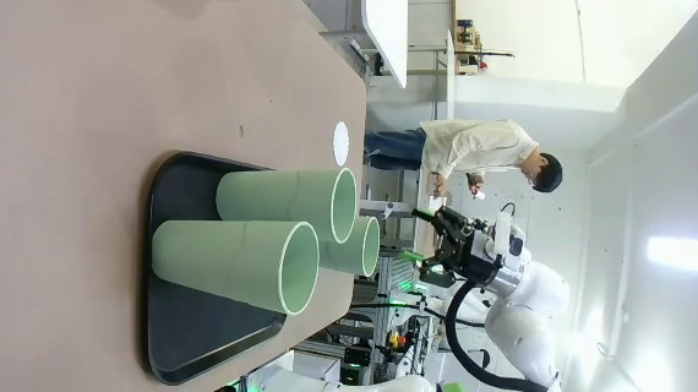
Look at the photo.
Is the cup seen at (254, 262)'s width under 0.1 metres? yes
